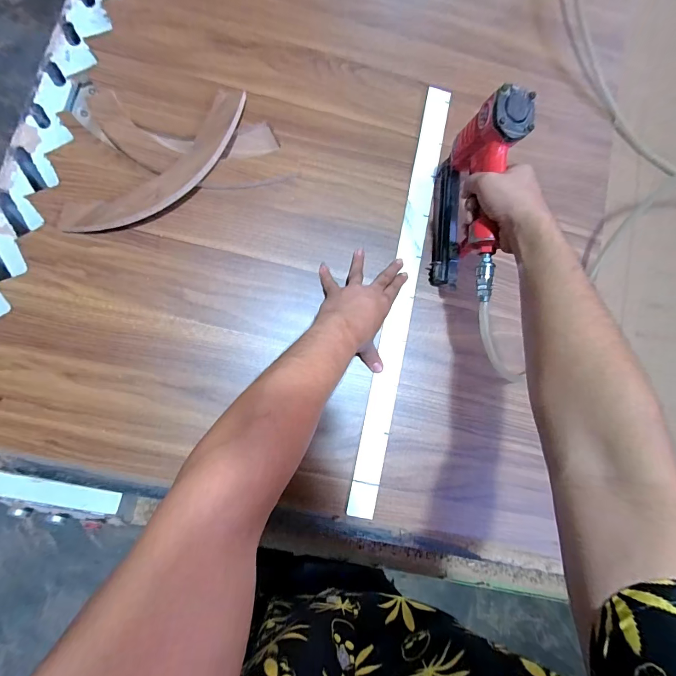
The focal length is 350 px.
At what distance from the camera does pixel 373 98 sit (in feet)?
1.986

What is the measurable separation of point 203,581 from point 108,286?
486 mm

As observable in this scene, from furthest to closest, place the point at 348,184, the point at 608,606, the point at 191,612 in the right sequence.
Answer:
the point at 348,184 > the point at 608,606 > the point at 191,612

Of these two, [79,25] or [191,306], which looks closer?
[191,306]

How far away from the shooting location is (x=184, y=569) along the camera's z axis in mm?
190

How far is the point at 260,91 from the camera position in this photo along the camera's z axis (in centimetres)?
58.7

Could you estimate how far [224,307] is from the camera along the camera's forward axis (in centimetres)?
54.2

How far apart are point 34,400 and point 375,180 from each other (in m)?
0.619

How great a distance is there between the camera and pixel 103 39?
583 millimetres

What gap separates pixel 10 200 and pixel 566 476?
2.774 ft

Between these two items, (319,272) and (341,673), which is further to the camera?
(319,272)

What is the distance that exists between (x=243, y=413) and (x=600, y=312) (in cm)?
33.0

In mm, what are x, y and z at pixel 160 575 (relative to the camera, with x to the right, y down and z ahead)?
(-95, 127, 186)

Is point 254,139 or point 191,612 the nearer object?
point 191,612

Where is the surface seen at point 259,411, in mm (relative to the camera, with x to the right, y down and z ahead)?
(-63, 59, 280)

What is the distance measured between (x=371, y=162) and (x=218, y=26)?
34.4 centimetres

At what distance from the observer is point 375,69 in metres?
0.611

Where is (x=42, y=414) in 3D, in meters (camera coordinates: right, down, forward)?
(-0.419, 0.108, 0.493)

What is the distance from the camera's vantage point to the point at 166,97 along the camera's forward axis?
569mm

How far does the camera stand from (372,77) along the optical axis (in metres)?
0.609

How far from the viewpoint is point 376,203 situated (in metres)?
0.591

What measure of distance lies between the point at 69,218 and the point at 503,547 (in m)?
0.844

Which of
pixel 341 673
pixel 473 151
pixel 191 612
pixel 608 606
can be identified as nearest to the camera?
pixel 191 612
